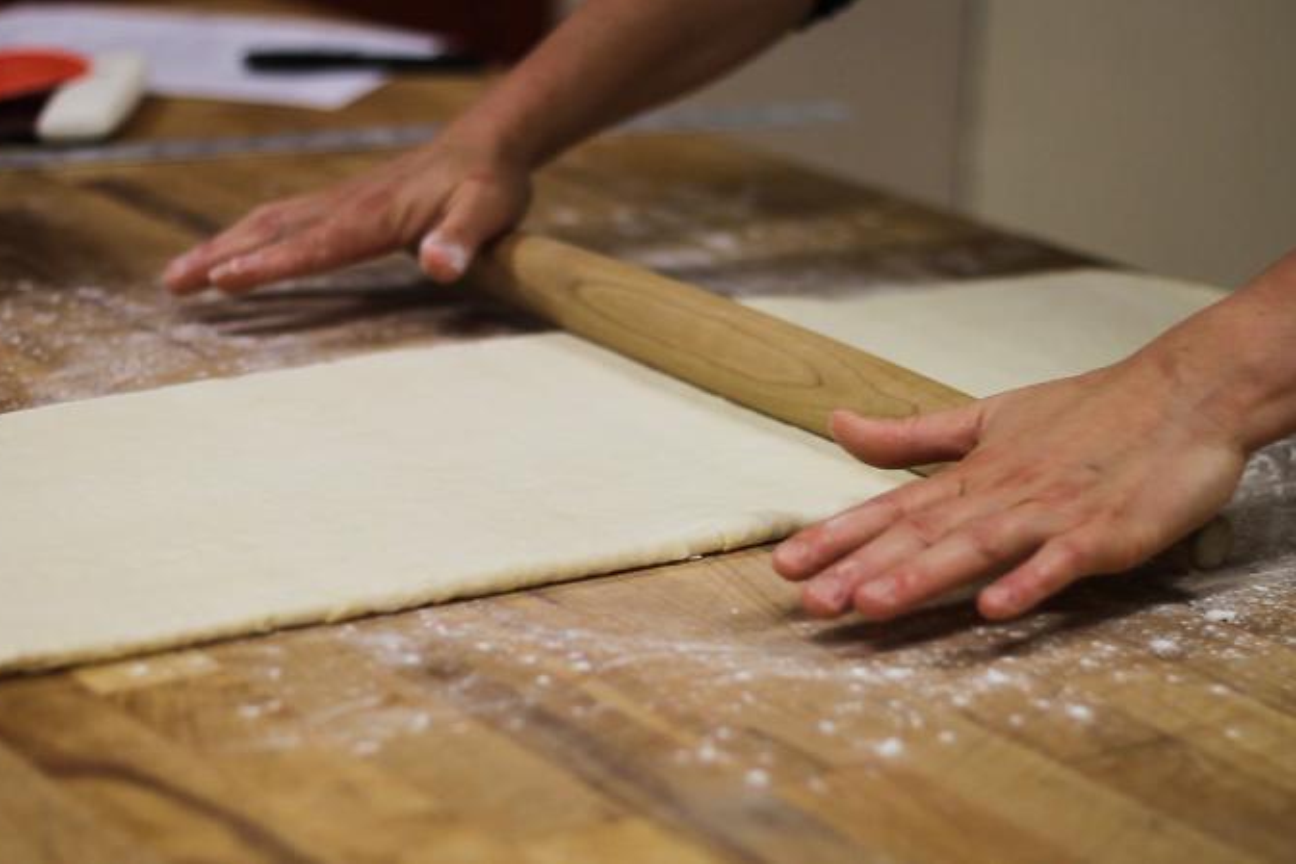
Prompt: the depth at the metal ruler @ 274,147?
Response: ~1.80 m

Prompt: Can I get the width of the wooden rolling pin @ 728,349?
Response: ~0.04 m

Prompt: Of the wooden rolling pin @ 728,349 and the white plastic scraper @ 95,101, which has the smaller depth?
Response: the wooden rolling pin

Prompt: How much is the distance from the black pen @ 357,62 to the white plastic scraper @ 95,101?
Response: ~0.23 m

